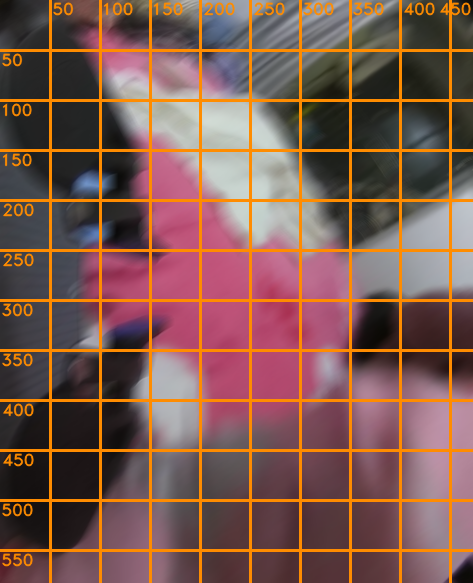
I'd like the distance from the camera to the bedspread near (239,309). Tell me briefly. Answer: The camera is 301 mm from the bedspread near (239,309).
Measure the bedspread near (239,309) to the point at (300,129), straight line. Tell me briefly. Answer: Somewhere around 2037 mm.
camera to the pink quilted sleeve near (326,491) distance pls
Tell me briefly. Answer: Approximately 50 mm.
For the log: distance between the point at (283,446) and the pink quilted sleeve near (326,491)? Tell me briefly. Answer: roughly 29 mm
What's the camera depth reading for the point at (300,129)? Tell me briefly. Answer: It's roughly 1799 mm from the lens.
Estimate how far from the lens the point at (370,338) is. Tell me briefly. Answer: About 533 mm.
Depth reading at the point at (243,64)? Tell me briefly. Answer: About 1235 mm from the camera.
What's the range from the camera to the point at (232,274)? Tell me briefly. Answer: That's 318 mm.
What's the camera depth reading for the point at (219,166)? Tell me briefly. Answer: Close to 391 mm.
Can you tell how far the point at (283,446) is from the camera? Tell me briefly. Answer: Estimated at 78 mm.
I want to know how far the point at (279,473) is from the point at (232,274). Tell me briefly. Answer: About 261 mm.
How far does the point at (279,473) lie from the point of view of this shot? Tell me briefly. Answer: Around 67 mm.
